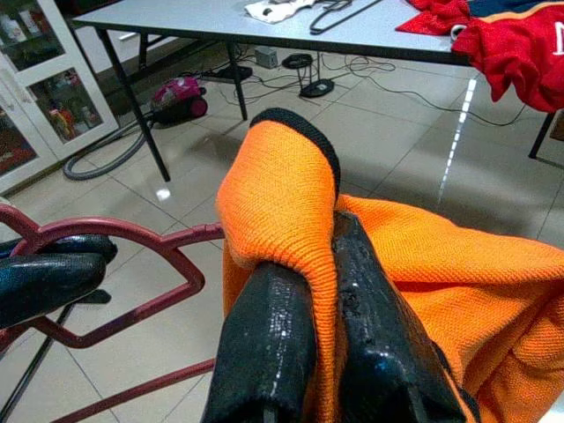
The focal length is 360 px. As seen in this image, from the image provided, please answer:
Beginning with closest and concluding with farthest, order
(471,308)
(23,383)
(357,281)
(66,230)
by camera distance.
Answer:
(357,281)
(471,308)
(66,230)
(23,383)

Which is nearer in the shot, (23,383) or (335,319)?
(335,319)

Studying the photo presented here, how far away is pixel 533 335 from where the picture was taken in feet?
0.39

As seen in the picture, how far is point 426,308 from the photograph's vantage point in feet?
0.33

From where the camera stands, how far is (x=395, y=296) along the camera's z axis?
0.200ft

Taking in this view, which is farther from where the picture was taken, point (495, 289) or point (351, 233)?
point (495, 289)

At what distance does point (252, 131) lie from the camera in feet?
0.31

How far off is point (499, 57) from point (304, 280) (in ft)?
2.03

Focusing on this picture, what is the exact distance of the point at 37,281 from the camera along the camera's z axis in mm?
135

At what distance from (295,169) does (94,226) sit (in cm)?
10.6

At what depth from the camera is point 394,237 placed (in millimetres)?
114

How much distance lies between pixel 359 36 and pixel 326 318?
0.75 meters

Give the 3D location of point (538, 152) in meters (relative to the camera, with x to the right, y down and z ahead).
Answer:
(0.937, -0.212, 1.279)

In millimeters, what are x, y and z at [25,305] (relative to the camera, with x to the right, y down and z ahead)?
(-100, 37, 137)

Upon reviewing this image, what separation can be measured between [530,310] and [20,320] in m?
0.18

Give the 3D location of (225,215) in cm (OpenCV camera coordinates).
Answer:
(-1.3, 0.1, 8.0)

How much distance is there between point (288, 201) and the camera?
7.3cm

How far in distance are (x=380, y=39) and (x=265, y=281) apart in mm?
734

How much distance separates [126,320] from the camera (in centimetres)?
18.5

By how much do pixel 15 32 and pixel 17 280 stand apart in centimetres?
188.2

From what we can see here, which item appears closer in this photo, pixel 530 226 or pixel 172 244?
pixel 172 244

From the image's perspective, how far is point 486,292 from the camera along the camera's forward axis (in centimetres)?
9.9

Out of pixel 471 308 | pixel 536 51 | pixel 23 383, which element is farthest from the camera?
pixel 23 383
